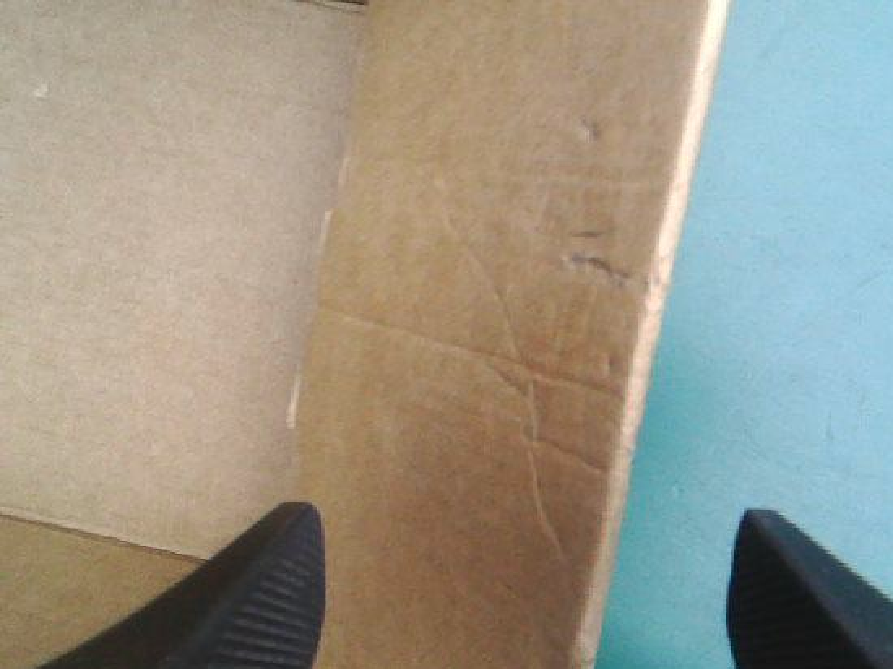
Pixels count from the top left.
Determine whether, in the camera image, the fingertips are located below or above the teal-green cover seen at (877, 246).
The fingertips appear below the teal-green cover seen at (877, 246) in the camera image.
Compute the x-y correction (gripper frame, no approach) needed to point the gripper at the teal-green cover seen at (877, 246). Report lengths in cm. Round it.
It's 10 centimeters right and 2 centimeters up.
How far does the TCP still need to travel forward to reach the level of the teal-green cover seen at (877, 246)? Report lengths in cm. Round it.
The teal-green cover seen at (877, 246): 12 centimeters.
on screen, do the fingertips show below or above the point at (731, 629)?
In the picture, the fingertips are above the point at (731, 629).
